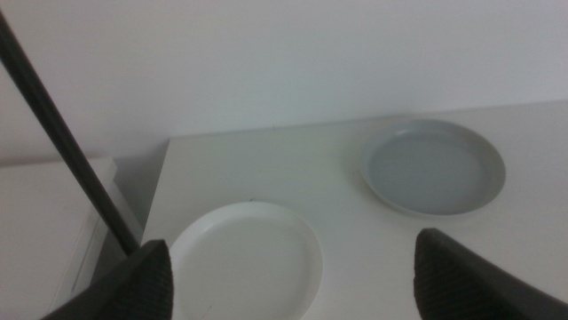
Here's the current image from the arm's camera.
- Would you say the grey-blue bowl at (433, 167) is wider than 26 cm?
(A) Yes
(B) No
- (B) No
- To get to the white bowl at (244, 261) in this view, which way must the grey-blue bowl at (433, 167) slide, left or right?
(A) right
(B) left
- (B) left
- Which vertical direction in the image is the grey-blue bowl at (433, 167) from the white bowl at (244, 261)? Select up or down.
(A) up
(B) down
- (A) up
